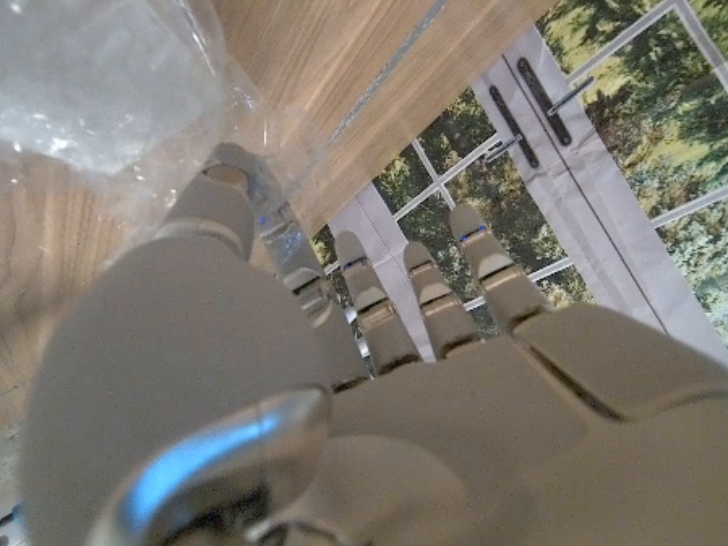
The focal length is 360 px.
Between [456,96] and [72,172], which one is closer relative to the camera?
[72,172]

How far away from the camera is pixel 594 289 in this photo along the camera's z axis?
525 mm

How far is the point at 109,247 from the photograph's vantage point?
28.9 centimetres

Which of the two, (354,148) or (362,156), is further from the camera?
(362,156)

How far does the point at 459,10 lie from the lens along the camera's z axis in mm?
315

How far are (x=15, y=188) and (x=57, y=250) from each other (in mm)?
83

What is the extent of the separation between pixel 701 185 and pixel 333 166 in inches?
17.01

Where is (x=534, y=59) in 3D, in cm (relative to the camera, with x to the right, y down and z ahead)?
(22.4, -25.9, 48.2)

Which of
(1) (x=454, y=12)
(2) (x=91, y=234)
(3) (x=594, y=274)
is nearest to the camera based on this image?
(2) (x=91, y=234)

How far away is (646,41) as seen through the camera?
16.41 inches

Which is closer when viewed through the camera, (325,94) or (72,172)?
(72,172)

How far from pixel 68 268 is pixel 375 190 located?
50.5 centimetres

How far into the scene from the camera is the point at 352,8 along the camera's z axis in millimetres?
225

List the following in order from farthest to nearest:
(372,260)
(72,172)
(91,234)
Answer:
(372,260)
(91,234)
(72,172)

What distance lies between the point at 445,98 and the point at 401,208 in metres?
0.201

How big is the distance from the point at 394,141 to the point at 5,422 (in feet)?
2.410

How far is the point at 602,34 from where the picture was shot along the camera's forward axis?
436 mm

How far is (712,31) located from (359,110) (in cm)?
37.8

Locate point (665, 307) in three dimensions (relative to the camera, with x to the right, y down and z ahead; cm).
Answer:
(39.5, 4.1, 48.3)

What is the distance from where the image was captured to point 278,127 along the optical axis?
29.2 centimetres

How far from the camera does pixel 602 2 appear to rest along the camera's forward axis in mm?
427

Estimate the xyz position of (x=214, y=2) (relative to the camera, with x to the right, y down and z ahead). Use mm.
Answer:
(-68, -112, 162)

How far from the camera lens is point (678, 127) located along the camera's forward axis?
42.3cm
